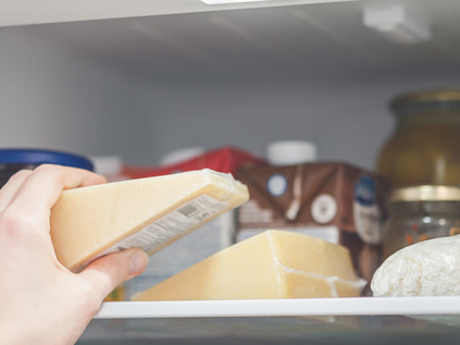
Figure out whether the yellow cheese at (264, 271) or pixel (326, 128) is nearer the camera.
yellow cheese at (264, 271)
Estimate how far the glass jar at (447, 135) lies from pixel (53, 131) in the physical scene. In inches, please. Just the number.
12.6
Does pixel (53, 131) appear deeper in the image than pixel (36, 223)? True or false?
true
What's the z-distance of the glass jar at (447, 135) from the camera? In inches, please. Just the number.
41.1
